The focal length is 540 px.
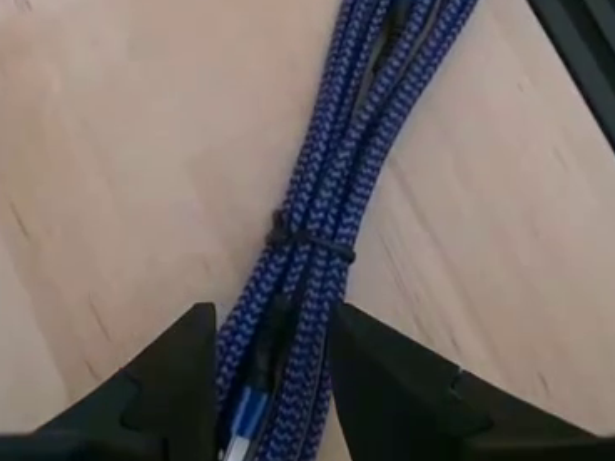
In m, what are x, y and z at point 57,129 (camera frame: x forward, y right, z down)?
(0.132, -0.065, -0.026)

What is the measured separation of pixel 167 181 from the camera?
0.450ft

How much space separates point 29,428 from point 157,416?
0.263ft

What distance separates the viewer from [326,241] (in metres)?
0.130

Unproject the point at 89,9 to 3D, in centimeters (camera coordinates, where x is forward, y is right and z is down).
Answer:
(14.0, -5.9, -6.0)

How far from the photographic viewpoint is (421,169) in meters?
0.154

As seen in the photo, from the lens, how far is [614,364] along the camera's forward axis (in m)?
0.158

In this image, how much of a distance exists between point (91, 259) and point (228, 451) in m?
0.057

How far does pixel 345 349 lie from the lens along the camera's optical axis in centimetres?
9.6

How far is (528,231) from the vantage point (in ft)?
0.521

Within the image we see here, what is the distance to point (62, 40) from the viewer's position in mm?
137

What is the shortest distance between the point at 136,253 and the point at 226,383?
40 millimetres

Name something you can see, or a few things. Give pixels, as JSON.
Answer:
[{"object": "blue braided USB cable", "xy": [315, 241]}]

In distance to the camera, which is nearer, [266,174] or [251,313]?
[251,313]

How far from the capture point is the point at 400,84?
143 mm

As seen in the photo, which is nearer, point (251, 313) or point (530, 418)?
point (530, 418)

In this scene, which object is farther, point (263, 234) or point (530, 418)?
point (263, 234)
